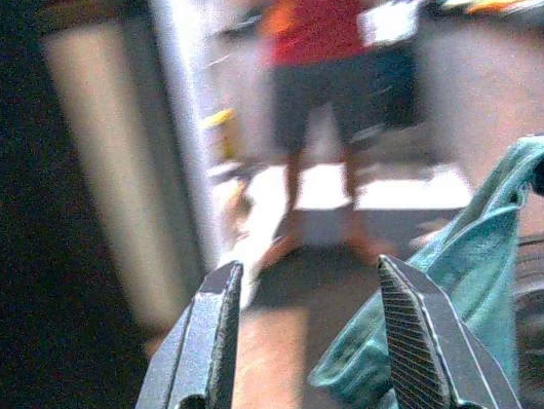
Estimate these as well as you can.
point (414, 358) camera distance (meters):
0.083
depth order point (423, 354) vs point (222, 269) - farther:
point (222, 269)
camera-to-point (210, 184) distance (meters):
1.232
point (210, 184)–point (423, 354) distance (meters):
1.176
